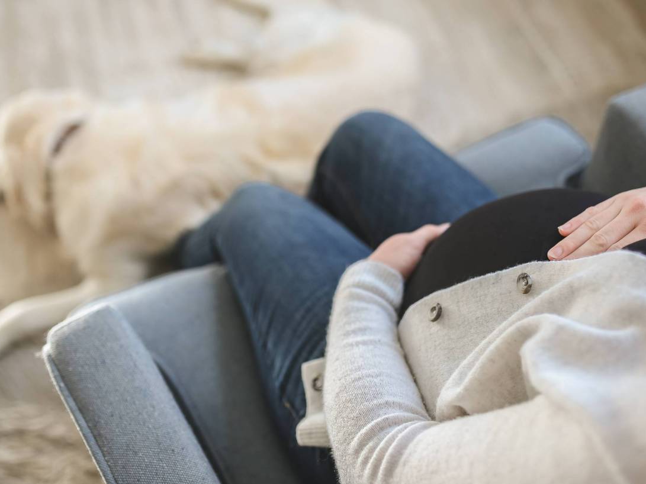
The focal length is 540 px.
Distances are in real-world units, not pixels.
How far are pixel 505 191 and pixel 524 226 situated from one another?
456mm

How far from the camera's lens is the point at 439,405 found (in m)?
0.55

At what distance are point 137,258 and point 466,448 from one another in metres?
1.05

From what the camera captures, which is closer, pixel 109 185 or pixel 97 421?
pixel 97 421

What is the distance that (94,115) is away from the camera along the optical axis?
4.54 feet

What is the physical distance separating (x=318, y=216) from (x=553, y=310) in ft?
1.84

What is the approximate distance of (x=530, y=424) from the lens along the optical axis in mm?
413

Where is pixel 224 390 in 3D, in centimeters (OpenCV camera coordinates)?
(-16, 24, 86)

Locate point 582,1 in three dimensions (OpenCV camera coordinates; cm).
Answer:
(96, -89, 203)

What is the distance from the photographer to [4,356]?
4.07ft

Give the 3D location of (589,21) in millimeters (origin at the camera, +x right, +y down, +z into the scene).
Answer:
(957, -792, 1971)

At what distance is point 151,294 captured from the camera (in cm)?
95

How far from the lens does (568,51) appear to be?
1.89m

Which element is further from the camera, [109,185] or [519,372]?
[109,185]

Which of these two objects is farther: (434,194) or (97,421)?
(434,194)

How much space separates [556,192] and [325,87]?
0.86 metres

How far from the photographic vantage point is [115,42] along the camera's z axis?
6.09 feet

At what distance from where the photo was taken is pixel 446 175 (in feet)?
3.23

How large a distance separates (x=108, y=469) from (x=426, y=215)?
61 cm

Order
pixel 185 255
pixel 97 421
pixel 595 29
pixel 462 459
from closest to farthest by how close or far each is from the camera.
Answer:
pixel 462 459 < pixel 97 421 < pixel 185 255 < pixel 595 29

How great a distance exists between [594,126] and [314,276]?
4.19 ft

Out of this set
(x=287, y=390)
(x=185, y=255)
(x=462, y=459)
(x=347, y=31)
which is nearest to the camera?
(x=462, y=459)

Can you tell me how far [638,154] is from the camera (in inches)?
34.0
